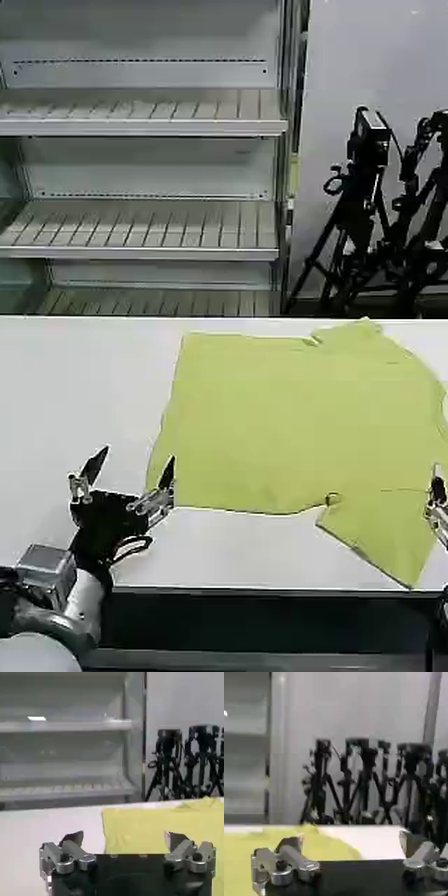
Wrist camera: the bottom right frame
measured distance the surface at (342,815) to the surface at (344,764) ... 0.28 m
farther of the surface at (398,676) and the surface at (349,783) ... the surface at (398,676)
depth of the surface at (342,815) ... 1.34 m
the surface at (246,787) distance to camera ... 1.44 m
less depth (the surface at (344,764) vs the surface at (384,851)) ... the surface at (384,851)
